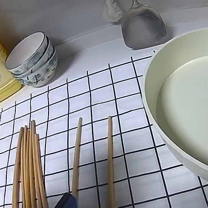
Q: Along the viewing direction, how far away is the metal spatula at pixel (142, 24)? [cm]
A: 42.5 cm.
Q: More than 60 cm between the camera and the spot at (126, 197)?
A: No.
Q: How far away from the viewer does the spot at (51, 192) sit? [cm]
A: 30.5 cm.
